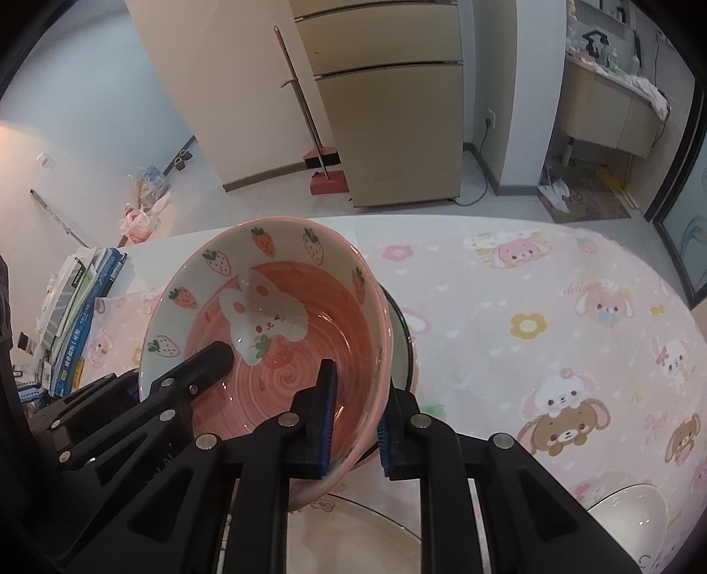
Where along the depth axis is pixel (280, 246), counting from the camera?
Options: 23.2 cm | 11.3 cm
11.3 cm
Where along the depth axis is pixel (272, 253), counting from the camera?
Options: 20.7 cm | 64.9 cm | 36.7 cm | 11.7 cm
11.7 cm
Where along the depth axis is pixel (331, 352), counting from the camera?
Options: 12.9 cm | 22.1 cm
12.9 cm
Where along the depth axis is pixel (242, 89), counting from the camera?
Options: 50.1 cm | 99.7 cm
99.7 cm
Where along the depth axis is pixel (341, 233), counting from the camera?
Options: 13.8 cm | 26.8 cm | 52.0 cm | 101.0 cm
26.8 cm
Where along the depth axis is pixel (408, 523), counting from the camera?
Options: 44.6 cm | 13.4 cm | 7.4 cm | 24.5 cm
13.4 cm
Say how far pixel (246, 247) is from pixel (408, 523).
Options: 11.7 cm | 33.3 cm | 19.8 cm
19.8 cm
